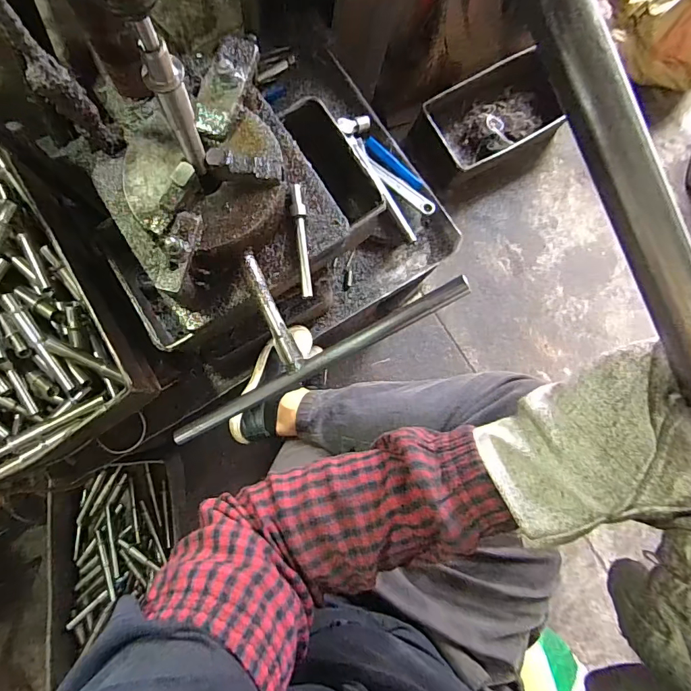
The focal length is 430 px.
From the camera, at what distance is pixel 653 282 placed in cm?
20.2

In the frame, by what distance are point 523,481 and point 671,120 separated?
2.19 m

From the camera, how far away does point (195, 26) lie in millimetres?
1391

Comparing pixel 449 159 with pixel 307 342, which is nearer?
pixel 307 342

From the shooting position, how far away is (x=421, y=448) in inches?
12.00

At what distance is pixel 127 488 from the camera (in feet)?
4.14

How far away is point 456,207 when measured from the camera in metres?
1.52

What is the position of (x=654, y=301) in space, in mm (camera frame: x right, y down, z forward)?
(132, -19, 208)

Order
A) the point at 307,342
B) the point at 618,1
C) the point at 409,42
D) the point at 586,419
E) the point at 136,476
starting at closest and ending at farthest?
the point at 586,419, the point at 307,342, the point at 136,476, the point at 409,42, the point at 618,1

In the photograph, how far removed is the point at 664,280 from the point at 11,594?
1.79 meters

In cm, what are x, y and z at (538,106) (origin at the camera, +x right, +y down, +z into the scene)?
(65.5, -83.3, 159.5)

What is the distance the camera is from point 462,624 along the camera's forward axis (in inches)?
19.50

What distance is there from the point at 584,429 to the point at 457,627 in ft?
1.17

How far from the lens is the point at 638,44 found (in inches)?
65.99

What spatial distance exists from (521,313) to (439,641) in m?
1.26

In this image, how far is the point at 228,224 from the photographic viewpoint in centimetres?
50.4

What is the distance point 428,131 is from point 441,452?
1416 millimetres

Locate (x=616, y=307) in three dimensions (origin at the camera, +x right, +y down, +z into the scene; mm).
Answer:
(912, -132, 1626)

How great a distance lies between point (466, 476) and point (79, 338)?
24.43 inches

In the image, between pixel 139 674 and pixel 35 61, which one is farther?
pixel 35 61

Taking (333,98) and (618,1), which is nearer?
(333,98)

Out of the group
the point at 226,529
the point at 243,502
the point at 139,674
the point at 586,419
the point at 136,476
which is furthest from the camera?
the point at 136,476

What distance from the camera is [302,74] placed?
1.04 meters
